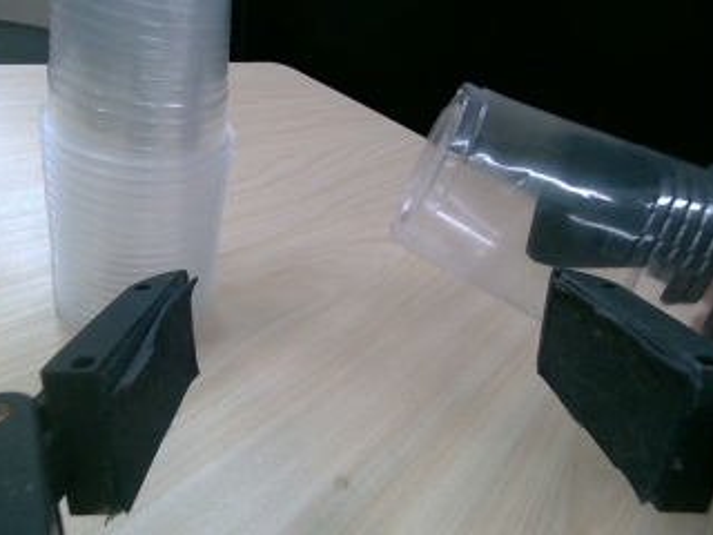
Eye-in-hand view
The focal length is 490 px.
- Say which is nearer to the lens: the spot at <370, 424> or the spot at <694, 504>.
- The spot at <694, 504>.
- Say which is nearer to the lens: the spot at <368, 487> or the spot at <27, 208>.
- The spot at <368, 487>.
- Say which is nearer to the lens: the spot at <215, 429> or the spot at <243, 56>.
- The spot at <215, 429>.
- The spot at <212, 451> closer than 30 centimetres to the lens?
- Yes.
